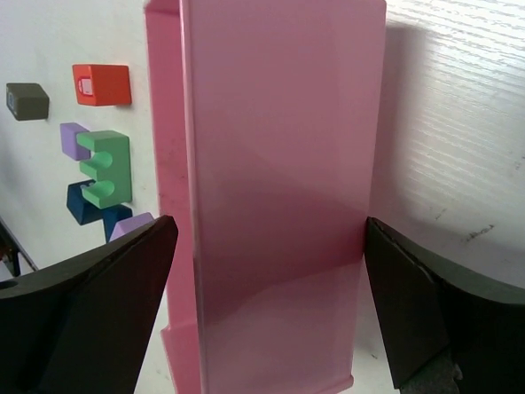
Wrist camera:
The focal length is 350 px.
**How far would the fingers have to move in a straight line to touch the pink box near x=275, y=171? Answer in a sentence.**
From the end effector fingertips to the pink box it is 3.9cm.

